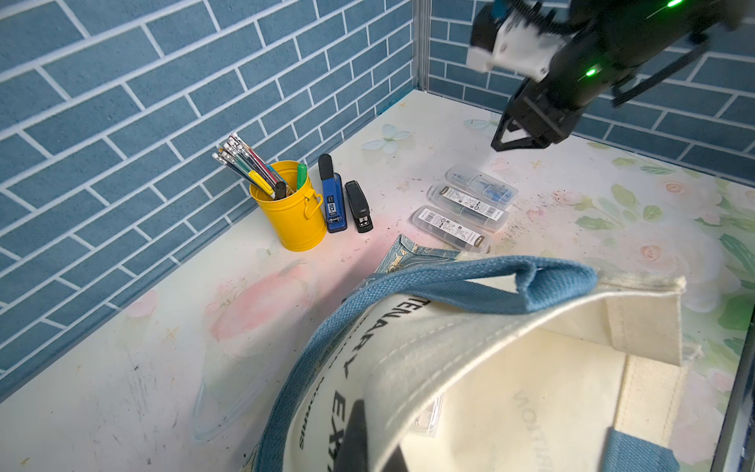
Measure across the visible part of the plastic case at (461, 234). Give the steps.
Real span ≈ 13.9 cm
Edges: (416, 211), (489, 248)
Apparent span = √((489 - 416)² + (248 - 211)²) = 82 px
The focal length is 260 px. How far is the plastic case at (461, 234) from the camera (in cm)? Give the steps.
Distance from the camera = focal length × real span / apparent span = 260 × 13.9 / 82 = 44.1 cm
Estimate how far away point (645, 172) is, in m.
0.483
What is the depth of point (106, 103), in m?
0.358
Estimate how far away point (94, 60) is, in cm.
33.3
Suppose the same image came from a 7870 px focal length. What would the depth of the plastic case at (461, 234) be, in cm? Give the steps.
Distance from the camera = focal length × real span / apparent span = 7870 × 13.9 / 82 = 1334.1 cm
